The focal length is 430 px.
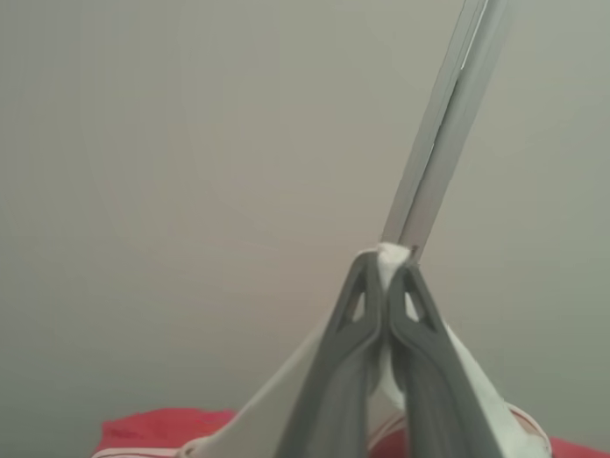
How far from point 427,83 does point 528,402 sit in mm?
580

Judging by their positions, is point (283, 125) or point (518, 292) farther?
point (518, 292)

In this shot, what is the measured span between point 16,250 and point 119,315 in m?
0.115

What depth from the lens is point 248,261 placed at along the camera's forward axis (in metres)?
0.526

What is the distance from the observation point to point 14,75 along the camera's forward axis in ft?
1.410

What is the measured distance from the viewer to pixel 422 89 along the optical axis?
51.6 centimetres

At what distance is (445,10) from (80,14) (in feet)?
1.247

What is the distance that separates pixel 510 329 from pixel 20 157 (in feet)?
2.183

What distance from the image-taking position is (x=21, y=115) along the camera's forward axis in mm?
439

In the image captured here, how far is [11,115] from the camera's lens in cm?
43.8

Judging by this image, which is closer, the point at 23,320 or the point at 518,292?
the point at 23,320

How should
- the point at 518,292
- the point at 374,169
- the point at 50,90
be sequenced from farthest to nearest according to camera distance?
the point at 518,292
the point at 374,169
the point at 50,90

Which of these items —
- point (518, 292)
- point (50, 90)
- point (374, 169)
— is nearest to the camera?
point (50, 90)

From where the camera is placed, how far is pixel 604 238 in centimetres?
63.8

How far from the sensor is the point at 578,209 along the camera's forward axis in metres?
0.612

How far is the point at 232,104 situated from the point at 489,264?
0.415 m

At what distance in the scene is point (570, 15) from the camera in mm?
526

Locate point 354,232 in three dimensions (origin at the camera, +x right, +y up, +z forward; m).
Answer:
(0.065, -0.004, 0.548)

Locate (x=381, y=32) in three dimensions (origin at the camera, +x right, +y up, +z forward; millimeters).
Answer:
(88, 226, 487)

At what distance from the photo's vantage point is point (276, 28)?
0.464m

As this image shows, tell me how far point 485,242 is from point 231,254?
353mm

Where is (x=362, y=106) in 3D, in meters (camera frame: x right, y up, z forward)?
(0.069, 0.145, 0.506)

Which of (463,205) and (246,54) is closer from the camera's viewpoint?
(246,54)
